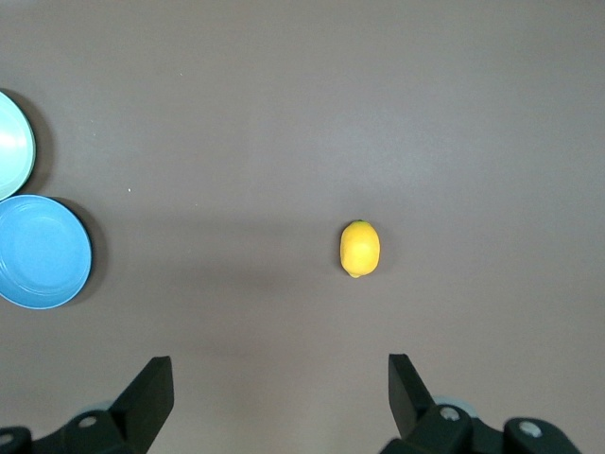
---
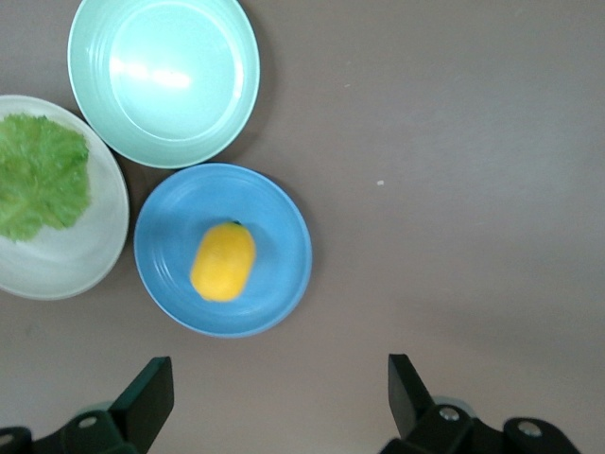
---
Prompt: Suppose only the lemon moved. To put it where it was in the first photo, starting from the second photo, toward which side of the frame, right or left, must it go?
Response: right

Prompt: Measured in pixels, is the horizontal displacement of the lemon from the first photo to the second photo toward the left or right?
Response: left

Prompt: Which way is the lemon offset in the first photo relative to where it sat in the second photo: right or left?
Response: right

